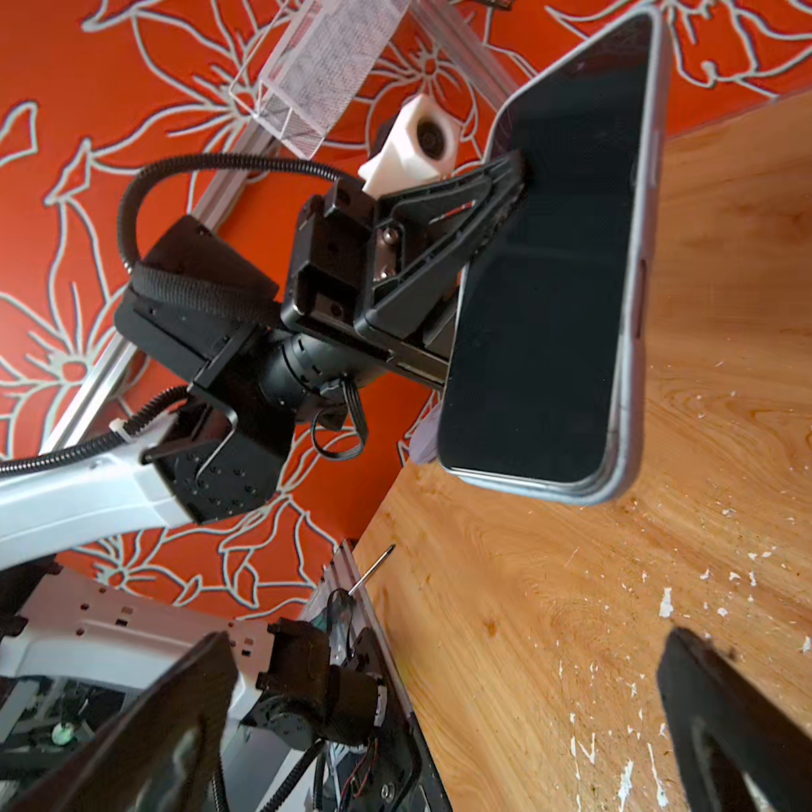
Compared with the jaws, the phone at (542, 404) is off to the right.
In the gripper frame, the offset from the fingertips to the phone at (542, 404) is 1.2 inches to the right, 0.9 inches up and 2.3 inches forward.
